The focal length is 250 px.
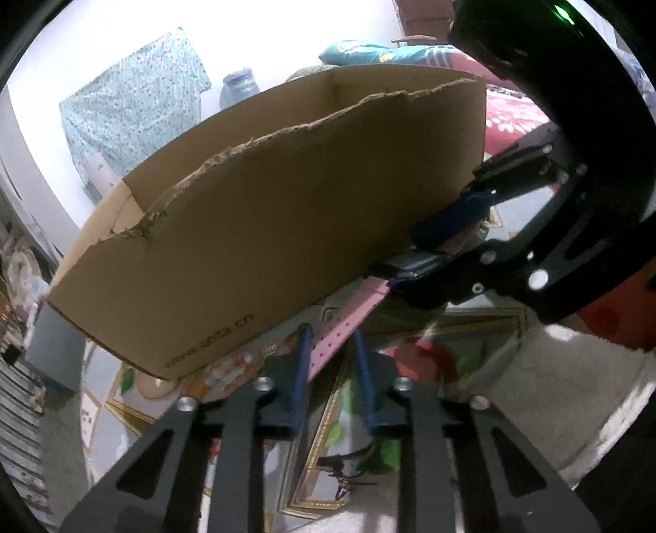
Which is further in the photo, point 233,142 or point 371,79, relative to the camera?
point 233,142

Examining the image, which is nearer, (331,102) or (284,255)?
(284,255)

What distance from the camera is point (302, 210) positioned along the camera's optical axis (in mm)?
111

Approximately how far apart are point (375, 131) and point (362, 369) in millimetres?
98

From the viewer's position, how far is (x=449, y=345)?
0.130 metres

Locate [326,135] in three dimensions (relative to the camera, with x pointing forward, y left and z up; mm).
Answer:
(87, 1, 54)

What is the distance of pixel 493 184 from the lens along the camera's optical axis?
8.6 cm

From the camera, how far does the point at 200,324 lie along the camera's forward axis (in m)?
0.131

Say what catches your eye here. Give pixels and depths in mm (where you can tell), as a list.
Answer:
- teal cloth (135, 94)
- pink strap (369, 295): 129 mm
- box (267, 230): 110 mm
- water bottle (240, 88)
- white fluffy cloth (554, 369)

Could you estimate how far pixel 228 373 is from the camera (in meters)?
0.155

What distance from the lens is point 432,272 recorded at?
0.392 feet

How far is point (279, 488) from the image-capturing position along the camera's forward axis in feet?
0.332

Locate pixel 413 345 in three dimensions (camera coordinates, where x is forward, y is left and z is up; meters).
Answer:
(0.135, -0.049, -0.039)

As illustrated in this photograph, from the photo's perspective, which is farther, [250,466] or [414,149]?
[414,149]

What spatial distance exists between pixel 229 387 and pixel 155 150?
2.239 m

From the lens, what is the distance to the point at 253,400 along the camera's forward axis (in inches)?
2.87

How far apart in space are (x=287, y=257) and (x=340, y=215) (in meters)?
0.034

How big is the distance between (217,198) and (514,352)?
6.78 inches
